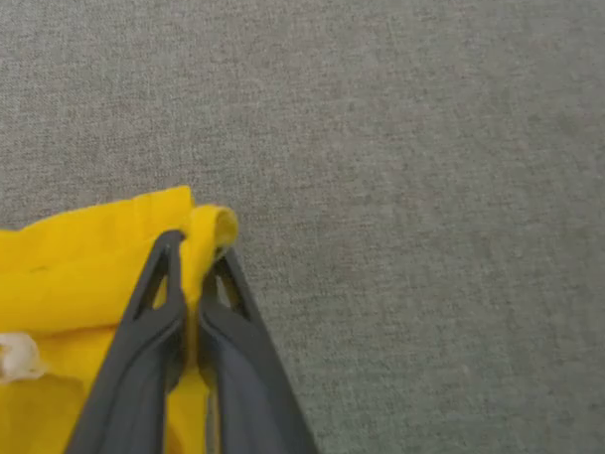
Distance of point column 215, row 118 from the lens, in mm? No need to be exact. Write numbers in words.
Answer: one hundred seventy-two millimetres
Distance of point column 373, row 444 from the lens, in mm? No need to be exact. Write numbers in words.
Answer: one hundred forty-three millimetres
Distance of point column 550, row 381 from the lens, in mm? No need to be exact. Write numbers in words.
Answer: one hundred fifty-five millimetres
